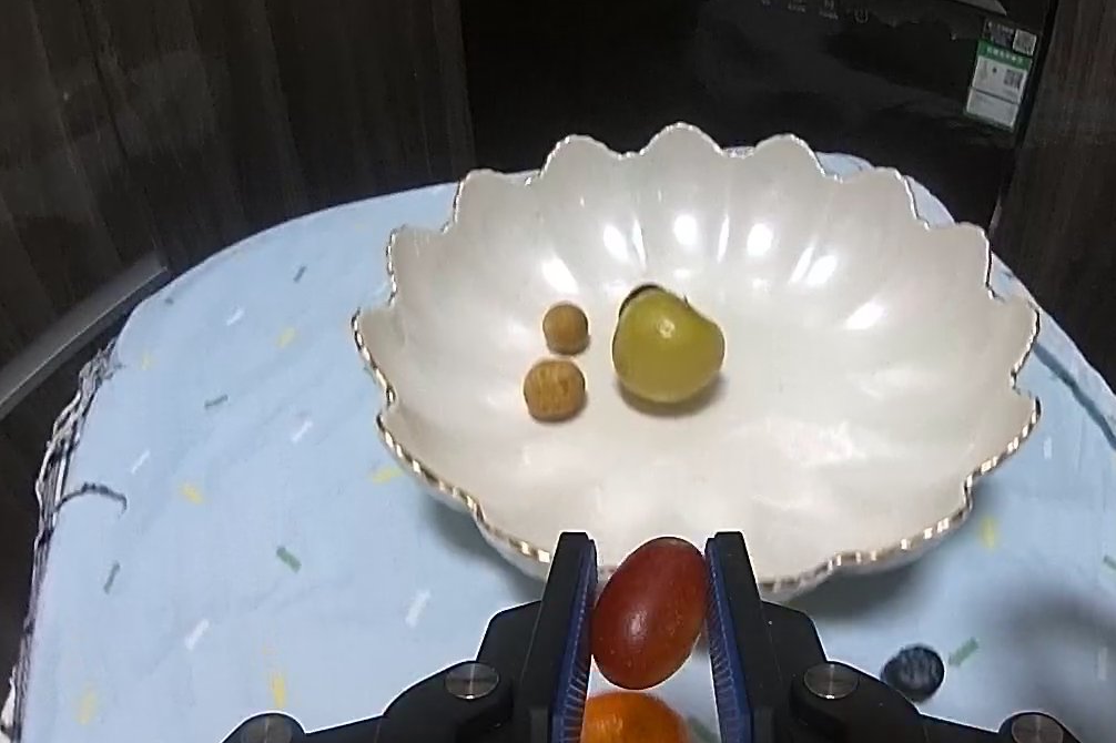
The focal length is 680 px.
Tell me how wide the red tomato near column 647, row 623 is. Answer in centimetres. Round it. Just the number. 2
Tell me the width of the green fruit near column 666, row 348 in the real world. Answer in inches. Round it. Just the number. 2
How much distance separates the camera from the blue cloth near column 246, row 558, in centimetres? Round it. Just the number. 24
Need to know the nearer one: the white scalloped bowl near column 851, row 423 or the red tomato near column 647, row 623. red tomato
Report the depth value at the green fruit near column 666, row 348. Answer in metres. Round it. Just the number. 0.28
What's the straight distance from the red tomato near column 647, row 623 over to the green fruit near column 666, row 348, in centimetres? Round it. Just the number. 18
